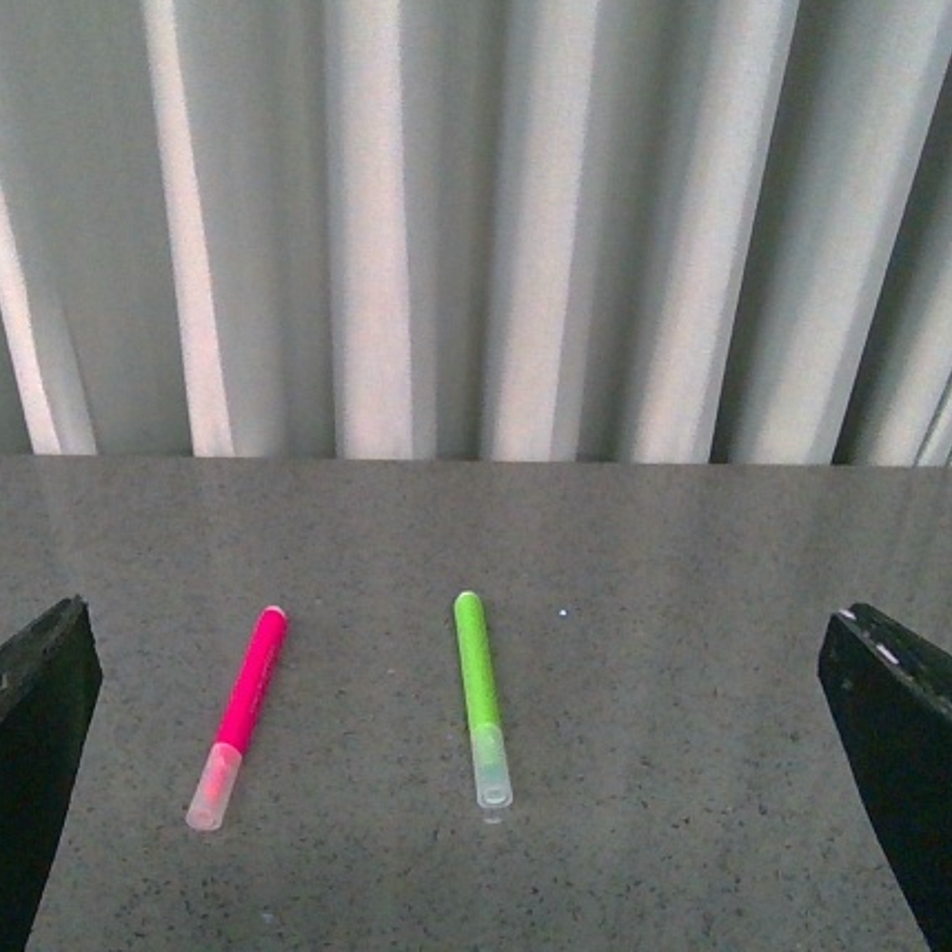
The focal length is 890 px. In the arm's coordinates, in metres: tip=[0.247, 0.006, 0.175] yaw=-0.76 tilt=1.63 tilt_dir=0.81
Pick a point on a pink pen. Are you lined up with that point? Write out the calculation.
Pink pen: pixel (225, 757)
Spot straight below the gripper: below the image
Gap right in the image ≈ -0.082 m
Gap up in the image ≈ 0.216 m
Image right, in the arm's axes = (cos(yaw), sin(yaw)) = (cos(-0.76), sin(-0.76)) = (0.725, -0.689)
Image up, in the arm's axes = (-sin(yaw), cos(yaw)) = (0.689, 0.725)
Move = gap right × image right + gap up × image up = -0.082 × (0.725, -0.689) + 0.216 × (0.689, 0.725) = (0.089, 0.213) m
Goal = tip + move = (0.247, 0.006) + (0.089, 0.213) = (0.336, 0.219) m
Distance to move = √(0.089² + 0.213²) = 0.231 m
Lined up (within 0.02 m)? 0.231 ≥ 0.02, so no
